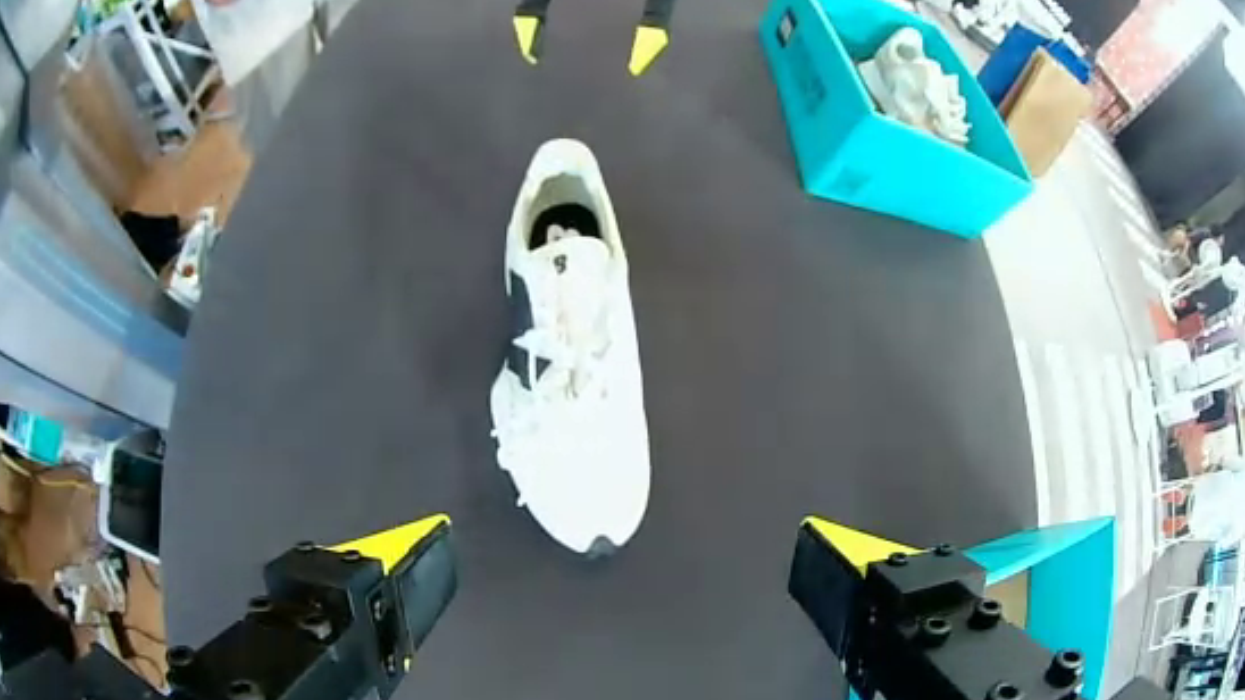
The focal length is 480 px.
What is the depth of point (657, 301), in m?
0.421
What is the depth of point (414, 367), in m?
0.362
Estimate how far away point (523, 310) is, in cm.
31.2
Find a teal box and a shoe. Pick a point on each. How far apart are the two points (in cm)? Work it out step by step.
Teal box: at (859, 157), depth ≈ 43.0 cm
Shoe: at (566, 401), depth ≈ 29.7 cm
Offset in the image plane ≈ 36.6 cm
Depth offset = 43.0 − 29.7 = 13.3 cm
Total distance = √(offset in the image plane² + depth offset²) = √(36.6² + 13.3²) = 38.9 cm
